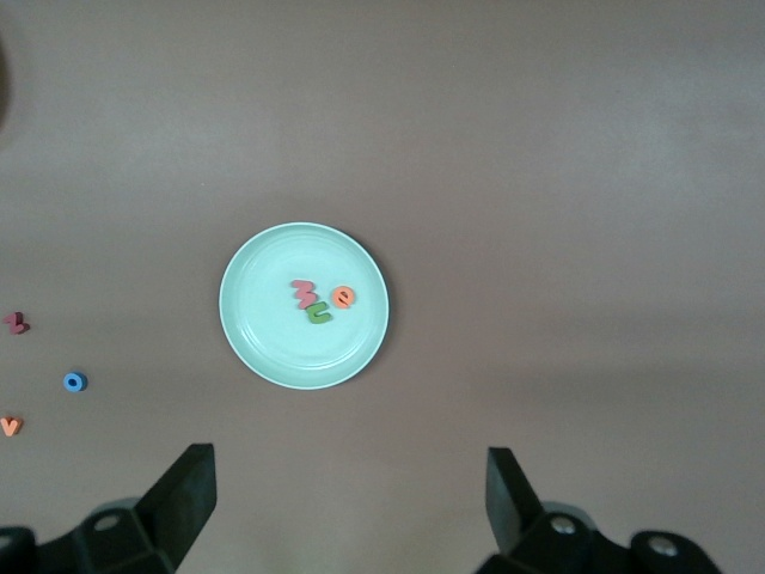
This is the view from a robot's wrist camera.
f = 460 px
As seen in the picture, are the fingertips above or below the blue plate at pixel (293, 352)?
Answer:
below
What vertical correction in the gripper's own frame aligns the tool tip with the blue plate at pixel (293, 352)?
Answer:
down: 6.4 centimeters
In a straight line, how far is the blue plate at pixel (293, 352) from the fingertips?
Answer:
41.7 centimeters
